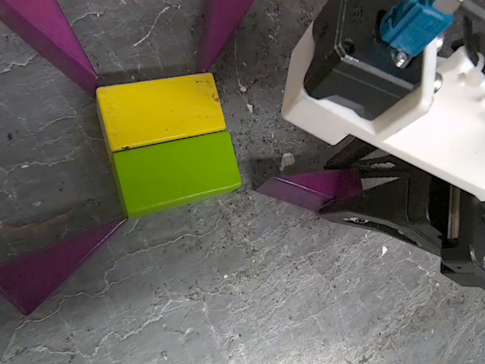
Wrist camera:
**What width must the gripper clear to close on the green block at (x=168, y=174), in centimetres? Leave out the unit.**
3.0

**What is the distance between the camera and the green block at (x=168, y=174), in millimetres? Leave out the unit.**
206

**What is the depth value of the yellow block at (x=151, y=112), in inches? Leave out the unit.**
8.1

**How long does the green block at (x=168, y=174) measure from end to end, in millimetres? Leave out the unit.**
60

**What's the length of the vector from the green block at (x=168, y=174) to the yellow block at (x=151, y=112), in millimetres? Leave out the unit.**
30

